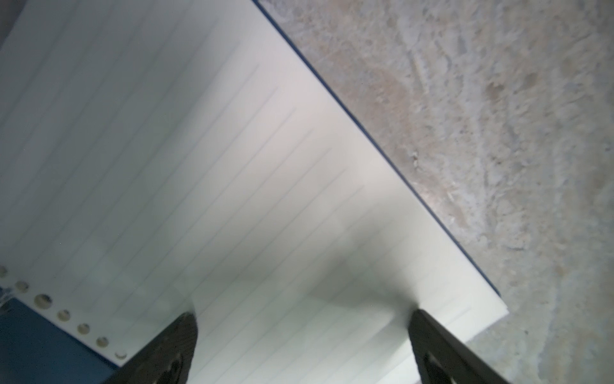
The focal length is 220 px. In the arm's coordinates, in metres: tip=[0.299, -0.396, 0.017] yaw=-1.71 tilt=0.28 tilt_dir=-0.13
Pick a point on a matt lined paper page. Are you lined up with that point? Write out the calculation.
Matt lined paper page: at (199, 188)
Spot straight below the gripper: (303, 302)
Error right in the picture ≈ -0.044 m
Error up in the picture ≈ 0.052 m
Picture right, in the arm's axes = (cos(yaw), sin(yaw)) = (cos(-1.71), sin(-1.71)) = (-0.139, -0.990)
Picture up, in the arm's axes = (-sin(yaw), cos(yaw)) = (0.990, -0.139)
Move = error right × picture right + error up × picture up = -0.044 × (-0.139, -0.990) + 0.052 × (0.990, -0.139) = (0.058, 0.036) m
Target = tip + move = (0.299, -0.396) + (0.058, 0.036) = (0.357, -0.360) m
Length of the move = √(0.058² + 0.036²) = 0.068 m
Lined up (within 0.02 m)? 0.068 ≥ 0.02, so no
